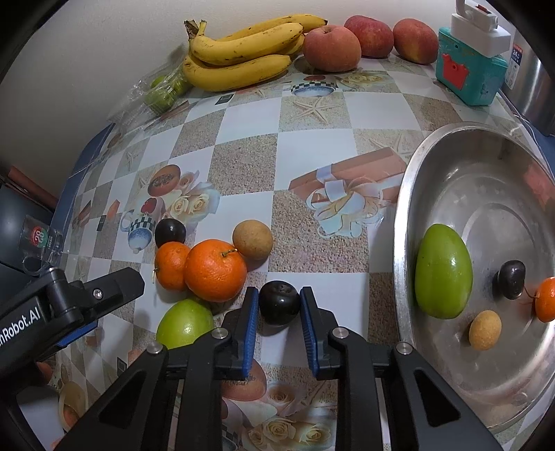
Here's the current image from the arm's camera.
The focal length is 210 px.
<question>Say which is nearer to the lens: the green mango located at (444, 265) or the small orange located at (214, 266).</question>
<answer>the green mango</answer>
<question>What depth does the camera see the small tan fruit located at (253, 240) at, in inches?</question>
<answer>5.0 inches</answer>
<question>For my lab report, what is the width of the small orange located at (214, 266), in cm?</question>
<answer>3.8 centimeters</answer>
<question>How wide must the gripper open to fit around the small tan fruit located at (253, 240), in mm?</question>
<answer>25 millimeters</answer>
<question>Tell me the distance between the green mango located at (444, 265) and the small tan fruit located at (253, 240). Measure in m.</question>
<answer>0.109 meters</answer>
